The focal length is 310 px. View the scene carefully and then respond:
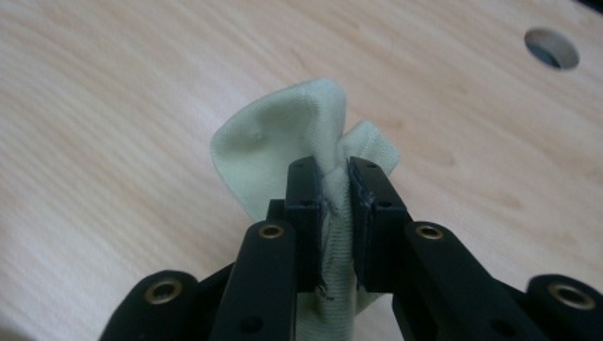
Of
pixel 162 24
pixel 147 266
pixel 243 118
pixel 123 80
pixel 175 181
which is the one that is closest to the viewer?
pixel 243 118

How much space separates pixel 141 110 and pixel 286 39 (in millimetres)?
117

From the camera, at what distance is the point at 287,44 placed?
0.765 feet

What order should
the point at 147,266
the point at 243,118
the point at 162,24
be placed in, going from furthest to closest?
1. the point at 162,24
2. the point at 147,266
3. the point at 243,118

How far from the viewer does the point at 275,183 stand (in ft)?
0.468

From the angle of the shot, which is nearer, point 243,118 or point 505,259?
point 243,118

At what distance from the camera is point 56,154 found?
175 mm

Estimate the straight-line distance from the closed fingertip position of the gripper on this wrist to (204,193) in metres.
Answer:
0.091

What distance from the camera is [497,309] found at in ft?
0.164

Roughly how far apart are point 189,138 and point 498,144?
213mm

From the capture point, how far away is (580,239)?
0.649 feet

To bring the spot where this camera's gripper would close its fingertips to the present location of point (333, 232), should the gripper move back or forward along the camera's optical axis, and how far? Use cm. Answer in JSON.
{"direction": "back", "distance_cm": 1.8}

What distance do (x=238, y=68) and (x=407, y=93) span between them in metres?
0.124

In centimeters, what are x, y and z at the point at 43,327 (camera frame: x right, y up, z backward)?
(-11.8, -7.2, -14.1)

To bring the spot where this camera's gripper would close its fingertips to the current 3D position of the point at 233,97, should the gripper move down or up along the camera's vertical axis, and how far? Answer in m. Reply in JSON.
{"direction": "up", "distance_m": 0.055}

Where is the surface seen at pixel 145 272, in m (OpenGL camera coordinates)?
(-0.079, -0.052, -0.156)

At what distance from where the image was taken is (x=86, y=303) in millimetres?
147

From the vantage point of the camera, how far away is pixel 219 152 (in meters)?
0.153

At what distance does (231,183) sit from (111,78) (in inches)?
4.73

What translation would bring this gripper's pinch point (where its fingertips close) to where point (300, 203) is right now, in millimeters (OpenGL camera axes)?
(-9, -2, 35)

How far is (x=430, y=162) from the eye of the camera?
20.6cm

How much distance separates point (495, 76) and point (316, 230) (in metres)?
0.249

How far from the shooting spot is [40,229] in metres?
0.158

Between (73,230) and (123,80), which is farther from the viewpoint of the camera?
(123,80)

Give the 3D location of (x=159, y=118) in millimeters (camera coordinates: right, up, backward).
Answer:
(-88, 32, -193)

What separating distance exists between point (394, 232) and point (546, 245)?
0.587 feet

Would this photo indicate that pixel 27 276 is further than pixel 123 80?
No
